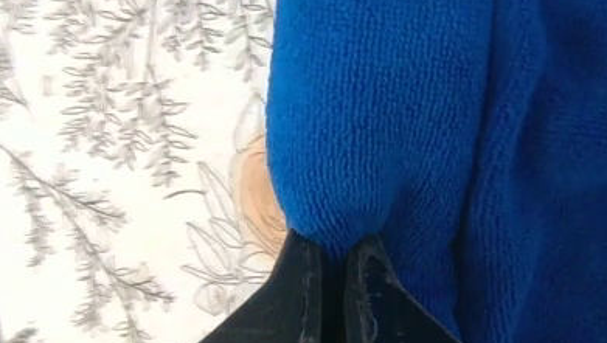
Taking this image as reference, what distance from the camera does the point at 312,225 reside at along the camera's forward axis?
126 mm

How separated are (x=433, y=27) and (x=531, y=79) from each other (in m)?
0.029

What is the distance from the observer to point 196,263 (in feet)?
0.616

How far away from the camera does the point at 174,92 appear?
0.183 meters

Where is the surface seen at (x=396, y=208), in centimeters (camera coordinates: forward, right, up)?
(12.8, 1.8, -0.7)

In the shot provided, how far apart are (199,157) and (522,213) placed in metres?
0.086

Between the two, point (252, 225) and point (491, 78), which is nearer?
point (491, 78)

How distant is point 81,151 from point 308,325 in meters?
0.126

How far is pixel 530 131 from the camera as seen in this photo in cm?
14.0

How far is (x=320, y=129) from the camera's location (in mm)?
123

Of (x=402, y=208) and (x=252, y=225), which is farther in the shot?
(x=252, y=225)

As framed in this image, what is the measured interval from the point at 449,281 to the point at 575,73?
51 millimetres

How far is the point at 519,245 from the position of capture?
0.142 metres

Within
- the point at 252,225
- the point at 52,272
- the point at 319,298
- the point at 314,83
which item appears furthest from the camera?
the point at 52,272

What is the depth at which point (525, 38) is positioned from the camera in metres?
0.137

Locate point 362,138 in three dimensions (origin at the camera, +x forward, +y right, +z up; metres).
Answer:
(0.122, 0.011, 0.006)

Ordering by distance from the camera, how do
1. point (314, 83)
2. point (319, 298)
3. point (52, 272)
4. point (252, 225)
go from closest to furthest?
point (319, 298)
point (314, 83)
point (252, 225)
point (52, 272)

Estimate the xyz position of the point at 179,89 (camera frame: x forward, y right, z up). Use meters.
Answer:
(0.182, -0.033, 0.022)

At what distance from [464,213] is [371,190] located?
26 millimetres

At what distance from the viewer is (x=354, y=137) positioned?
0.401ft

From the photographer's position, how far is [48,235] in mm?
204

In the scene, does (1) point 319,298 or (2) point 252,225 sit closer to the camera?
(1) point 319,298

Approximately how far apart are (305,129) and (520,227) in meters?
0.053
